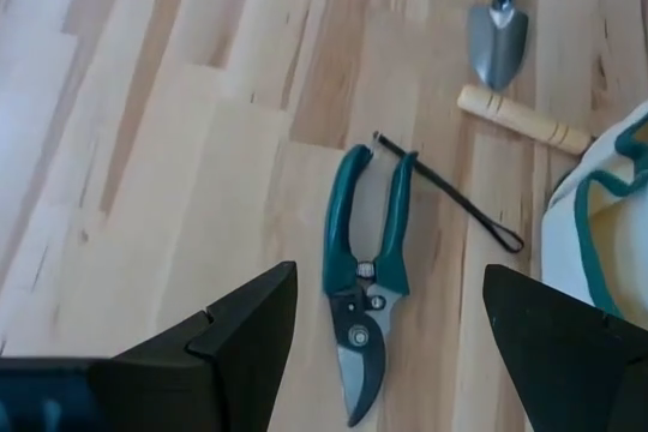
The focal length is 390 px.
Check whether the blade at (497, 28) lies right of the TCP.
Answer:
Yes.
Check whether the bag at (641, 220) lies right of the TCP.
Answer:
Yes.
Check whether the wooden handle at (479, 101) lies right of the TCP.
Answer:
Yes.
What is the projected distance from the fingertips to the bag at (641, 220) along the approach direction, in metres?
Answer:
Approx. 0.050 metres.
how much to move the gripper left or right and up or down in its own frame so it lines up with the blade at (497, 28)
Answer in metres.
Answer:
It's 0.096 metres to the right and 0.092 metres up.
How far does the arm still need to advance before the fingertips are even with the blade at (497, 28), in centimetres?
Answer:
Still 23.3 centimetres.
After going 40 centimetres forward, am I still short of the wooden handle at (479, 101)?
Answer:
No.
